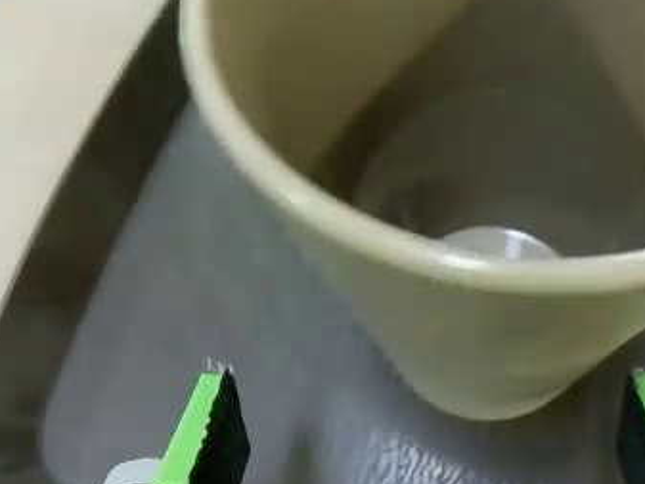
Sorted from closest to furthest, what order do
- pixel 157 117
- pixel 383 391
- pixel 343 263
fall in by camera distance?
pixel 343 263 < pixel 383 391 < pixel 157 117

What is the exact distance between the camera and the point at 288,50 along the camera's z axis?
0.368 ft

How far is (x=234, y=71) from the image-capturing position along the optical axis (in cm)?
8.7

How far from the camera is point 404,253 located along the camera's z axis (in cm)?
6.2

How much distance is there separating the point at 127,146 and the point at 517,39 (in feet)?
0.557

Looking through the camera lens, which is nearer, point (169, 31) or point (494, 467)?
point (494, 467)

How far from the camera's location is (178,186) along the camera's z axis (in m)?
0.267

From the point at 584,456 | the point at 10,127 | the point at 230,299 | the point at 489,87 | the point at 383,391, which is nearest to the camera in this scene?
the point at 489,87

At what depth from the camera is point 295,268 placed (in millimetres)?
243

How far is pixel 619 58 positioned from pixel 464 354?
0.255 feet

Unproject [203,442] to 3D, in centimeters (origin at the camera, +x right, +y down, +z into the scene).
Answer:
(-2.2, 3.6, 11.9)

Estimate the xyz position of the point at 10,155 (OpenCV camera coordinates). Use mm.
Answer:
(-144, -37, 296)

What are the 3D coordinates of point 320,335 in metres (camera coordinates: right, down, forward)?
(-0.001, 0.031, 0.232)

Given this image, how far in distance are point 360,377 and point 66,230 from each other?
4.72 inches

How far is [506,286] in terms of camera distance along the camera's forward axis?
0.060 m

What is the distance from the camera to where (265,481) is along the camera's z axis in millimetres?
215

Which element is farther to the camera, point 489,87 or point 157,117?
point 157,117

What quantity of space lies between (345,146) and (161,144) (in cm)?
15.5

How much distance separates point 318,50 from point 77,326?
172 mm

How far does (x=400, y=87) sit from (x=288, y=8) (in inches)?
1.58

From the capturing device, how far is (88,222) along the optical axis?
254 millimetres

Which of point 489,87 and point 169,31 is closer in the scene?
point 489,87

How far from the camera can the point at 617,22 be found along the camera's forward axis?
129mm
